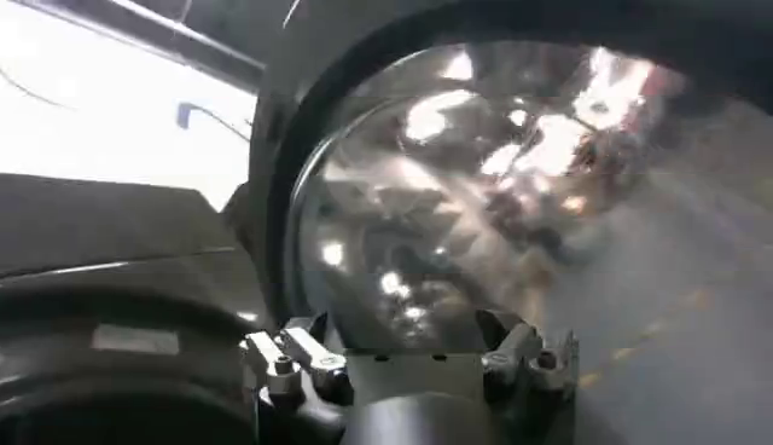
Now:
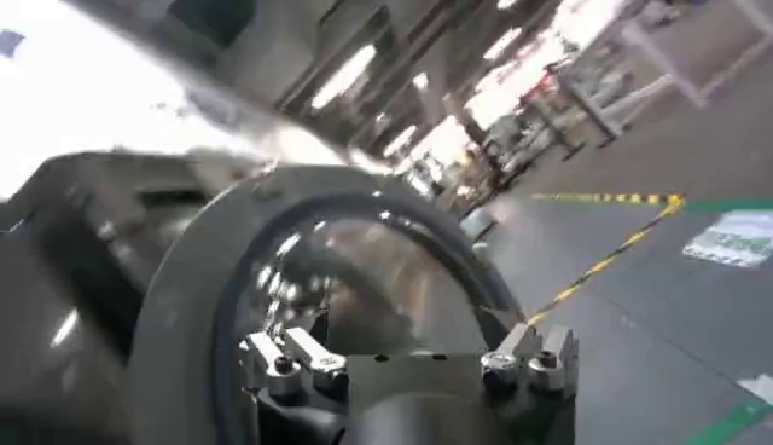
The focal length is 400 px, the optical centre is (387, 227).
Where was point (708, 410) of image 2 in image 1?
out of view
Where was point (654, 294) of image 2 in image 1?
out of view
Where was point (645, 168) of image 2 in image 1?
out of view
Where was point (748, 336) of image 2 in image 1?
out of view
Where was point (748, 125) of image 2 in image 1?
out of view
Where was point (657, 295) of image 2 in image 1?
out of view
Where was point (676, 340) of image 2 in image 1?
out of view
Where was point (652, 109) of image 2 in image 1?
out of view
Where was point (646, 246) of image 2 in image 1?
out of view
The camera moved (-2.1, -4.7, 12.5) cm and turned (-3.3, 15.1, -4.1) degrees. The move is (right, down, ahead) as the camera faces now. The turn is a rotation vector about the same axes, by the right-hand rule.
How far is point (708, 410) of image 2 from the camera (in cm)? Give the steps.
Match in image 1: out of view, so can't triangulate
Estimated depth ~ 77.1 cm
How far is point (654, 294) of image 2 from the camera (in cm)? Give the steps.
Match in image 1: out of view, so can't triangulate
Estimated depth ~ 123.5 cm
